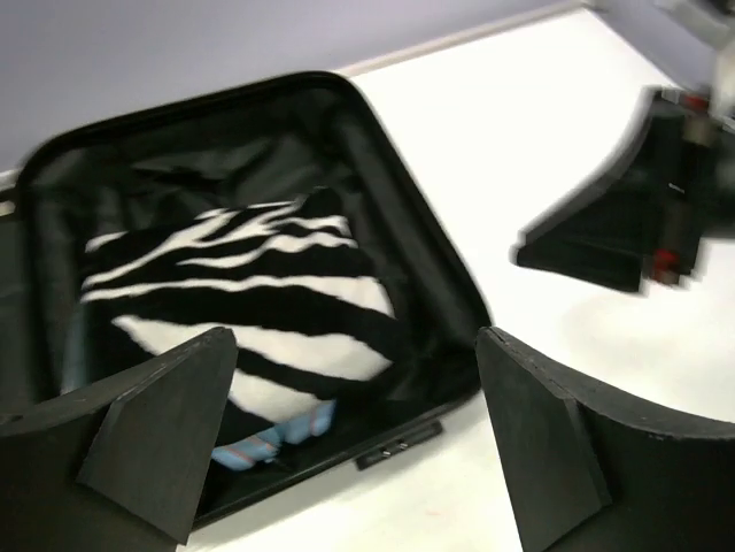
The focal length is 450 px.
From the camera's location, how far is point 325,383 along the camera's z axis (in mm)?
351

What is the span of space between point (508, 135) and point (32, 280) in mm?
612

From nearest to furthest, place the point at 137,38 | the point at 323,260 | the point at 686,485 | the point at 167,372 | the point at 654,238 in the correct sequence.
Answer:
the point at 686,485 < the point at 167,372 < the point at 654,238 < the point at 323,260 < the point at 137,38

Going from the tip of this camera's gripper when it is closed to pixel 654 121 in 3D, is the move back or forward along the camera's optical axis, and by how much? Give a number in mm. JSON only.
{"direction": "forward", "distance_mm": 73}

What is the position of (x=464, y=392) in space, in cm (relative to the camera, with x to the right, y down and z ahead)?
(8.1, 9.5, 38.9)

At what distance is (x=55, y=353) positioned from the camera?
403 millimetres

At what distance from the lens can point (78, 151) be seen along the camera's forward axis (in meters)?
0.488

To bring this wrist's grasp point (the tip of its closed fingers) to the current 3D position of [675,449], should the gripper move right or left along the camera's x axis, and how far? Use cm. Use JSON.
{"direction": "right", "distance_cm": 4.1}

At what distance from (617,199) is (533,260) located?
0.203 ft

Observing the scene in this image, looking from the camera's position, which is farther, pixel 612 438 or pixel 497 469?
pixel 497 469

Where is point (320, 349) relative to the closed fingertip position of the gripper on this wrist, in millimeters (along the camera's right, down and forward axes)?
(-34, 37, 210)

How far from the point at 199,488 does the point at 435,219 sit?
386 mm

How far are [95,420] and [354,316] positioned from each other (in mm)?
302

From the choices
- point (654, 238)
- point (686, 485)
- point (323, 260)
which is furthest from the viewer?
point (323, 260)

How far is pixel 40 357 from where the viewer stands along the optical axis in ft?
1.294

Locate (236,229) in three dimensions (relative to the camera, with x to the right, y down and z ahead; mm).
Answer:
(-137, -54, 454)

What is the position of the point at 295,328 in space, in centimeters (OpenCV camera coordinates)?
(-6.1, 3.7, 36.7)

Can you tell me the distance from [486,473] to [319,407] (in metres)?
0.193

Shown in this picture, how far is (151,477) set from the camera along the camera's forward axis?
0.094 metres

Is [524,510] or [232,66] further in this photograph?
[232,66]

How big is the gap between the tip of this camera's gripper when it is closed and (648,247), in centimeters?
19.4

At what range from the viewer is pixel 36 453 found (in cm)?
6.3

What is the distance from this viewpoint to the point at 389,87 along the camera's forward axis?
69.8 centimetres

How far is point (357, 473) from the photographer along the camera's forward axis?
0.433 m

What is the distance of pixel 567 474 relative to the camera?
0.081 m

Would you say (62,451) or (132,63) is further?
(132,63)

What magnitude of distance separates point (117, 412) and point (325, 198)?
1.402ft
